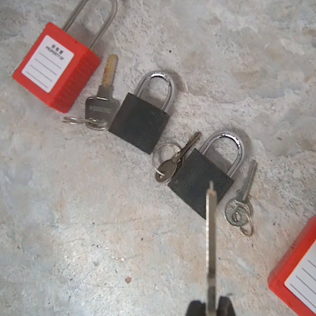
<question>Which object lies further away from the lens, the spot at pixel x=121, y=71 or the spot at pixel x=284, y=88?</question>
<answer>spot at pixel x=121, y=71</answer>
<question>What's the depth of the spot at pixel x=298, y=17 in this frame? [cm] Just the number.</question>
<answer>19.2</answer>
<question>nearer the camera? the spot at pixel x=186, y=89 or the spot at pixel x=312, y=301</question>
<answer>spot at pixel x=312, y=301</answer>
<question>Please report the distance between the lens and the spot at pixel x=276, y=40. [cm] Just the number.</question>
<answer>19.6</answer>
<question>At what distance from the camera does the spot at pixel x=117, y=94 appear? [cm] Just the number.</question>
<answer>22.7</answer>
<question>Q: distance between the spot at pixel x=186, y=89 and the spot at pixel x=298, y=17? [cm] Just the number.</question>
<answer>8.8</answer>
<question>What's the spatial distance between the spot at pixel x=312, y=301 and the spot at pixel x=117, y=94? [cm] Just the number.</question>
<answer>17.1</answer>
